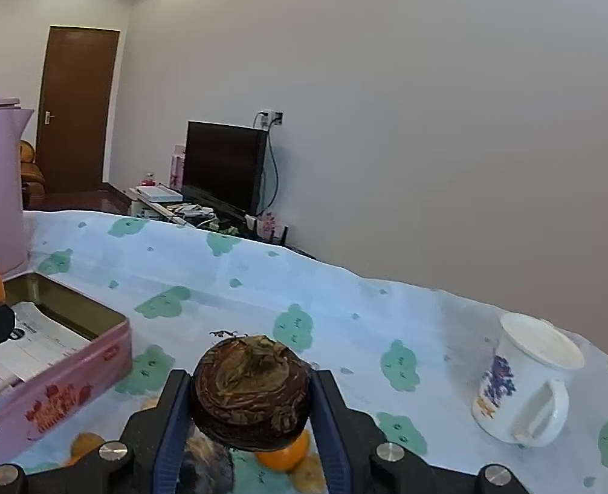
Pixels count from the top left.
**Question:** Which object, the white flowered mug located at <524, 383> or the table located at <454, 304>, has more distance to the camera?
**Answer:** It's the table.

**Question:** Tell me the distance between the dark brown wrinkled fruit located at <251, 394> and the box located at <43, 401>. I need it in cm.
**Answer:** It comes to 17.6cm.

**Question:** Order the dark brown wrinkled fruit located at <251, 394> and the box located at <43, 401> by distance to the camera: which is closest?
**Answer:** Should be the dark brown wrinkled fruit.

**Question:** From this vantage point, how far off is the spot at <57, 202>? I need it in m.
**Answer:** I'd estimate 3.235m.

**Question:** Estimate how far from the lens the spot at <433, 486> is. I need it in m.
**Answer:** It's about 0.061m away.

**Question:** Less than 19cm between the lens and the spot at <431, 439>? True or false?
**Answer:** false

